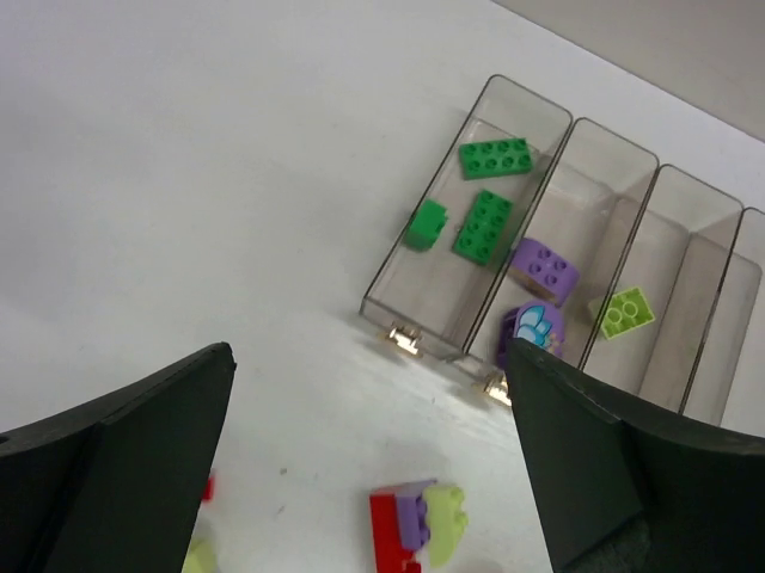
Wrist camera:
[request] What's the lateral misalignment of the green brick near column 497, row 158 relative to the jaws? I need it in metres.
[reply] right: 0.107 meters
[request] how much further forward from fingertips to the purple lego near column 545, row 273
I need it in metres.
[reply] about 0.177 meters
[request] What is the current distance between the fingertips and the green lego near column 479, row 235? I need it in metres.
[reply] about 0.274 meters
